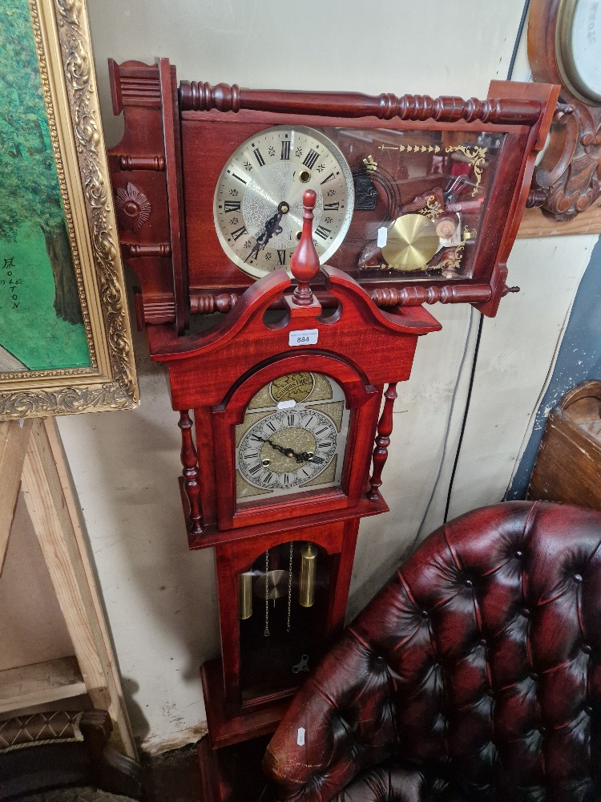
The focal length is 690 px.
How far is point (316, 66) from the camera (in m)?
1.110
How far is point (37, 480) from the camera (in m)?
1.204
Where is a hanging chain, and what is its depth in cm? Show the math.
Position in the image: (289, 588)
Opposite edges: (288, 631), (291, 540)
Span in the image = sqrt((291 - 288)^2 + (631 - 540)^2) = 91 px
Real span ≈ 19.7 cm
Depth = focal length * real span / span in the image = 690 * 19.7 / 91 = 149.4 cm
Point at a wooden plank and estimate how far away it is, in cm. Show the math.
Position in the image: (73, 573)
Opposite edges: (32, 423), (126, 753)
Span in the image = sqrt((126 - 32)^2 + (753 - 423)^2) = 343 px
Real span ≈ 65.9 cm
Depth = focal length * real span / span in the image = 690 * 65.9 / 343 = 132.6 cm
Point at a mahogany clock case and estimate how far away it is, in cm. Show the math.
Position in the image: (385, 188)
Opposite edges: (116, 188), (526, 188)
Span in the image = 526 - 116 = 410 px
Real span ≈ 62.8 cm
Depth = focal length * real span / span in the image = 690 * 62.8 / 410 = 105.7 cm
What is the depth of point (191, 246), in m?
1.034
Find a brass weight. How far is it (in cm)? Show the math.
Position in the image: (307, 575)
Opposite edges: (305, 606), (309, 543)
Span in the image = sqrt((309 - 305)^2 + (606 - 543)^2) = 63 px
Real span ≈ 13.1 cm
Depth = focal length * real span / span in the image = 690 * 13.1 / 63 = 143.5 cm
